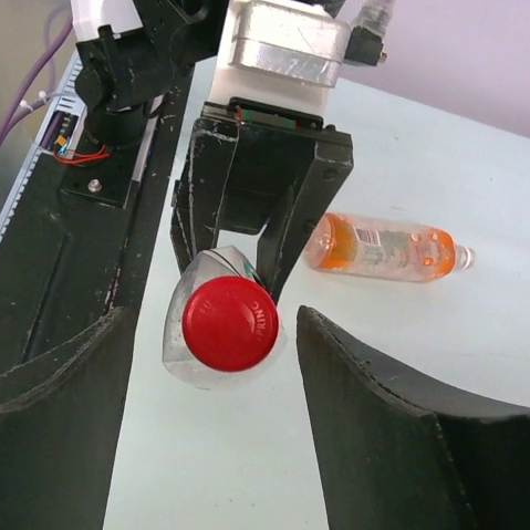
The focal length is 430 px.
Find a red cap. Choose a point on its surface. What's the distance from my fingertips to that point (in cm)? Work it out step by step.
Where the fingertips would meet: at (213, 316), depth ≈ 14.9 cm
Red cap: at (230, 319), depth ≈ 13.9 cm
Ahead = object depth - fingertip depth = 13.9 - 14.9 = -1.0 cm
Right of the fingertips ≈ 0.5 cm
Down from the fingertips ≈ 0.0 cm
Total distance = √(ahead² + right² + down²) = √((-1.0)² + 0.5² + 0.0²) = 1.1 cm
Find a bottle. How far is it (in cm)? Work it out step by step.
Position in the image: (346, 245)
Opposite edges: (386, 278), (393, 222)
Apparent span = √((393 - 386)² + (278 - 222)²) = 56 px
Actual span ≈ 6.7 cm
Depth = focal length × actual span / apparent span = 430 × 6.7 / 56 = 51.4 cm
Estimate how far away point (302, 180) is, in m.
0.224
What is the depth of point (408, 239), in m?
0.499
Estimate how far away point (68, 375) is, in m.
0.087
